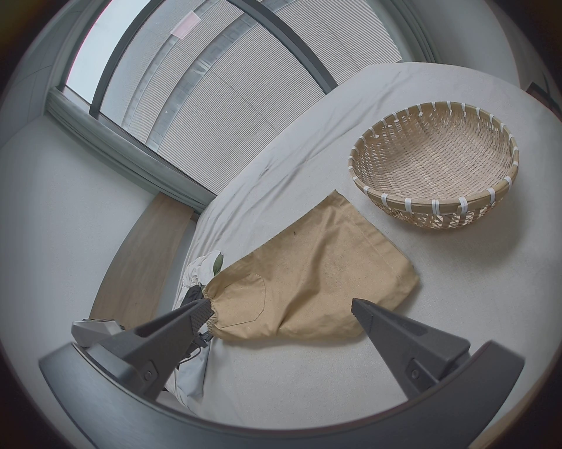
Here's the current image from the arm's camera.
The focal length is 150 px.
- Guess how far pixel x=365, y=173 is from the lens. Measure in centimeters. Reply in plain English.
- Looking through the camera, pixel x=365, y=173 is about 25.6 centimeters away.
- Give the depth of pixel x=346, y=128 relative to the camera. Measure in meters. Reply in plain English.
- In camera coordinates, pixel x=346, y=128 has a depth of 0.439 meters.
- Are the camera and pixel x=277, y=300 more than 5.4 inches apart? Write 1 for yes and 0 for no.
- 1
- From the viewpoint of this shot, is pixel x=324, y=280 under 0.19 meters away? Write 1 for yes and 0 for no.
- 0
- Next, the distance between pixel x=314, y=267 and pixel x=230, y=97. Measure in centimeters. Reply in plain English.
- The direct distance between pixel x=314, y=267 and pixel x=230, y=97 works out to 127.9 centimeters.
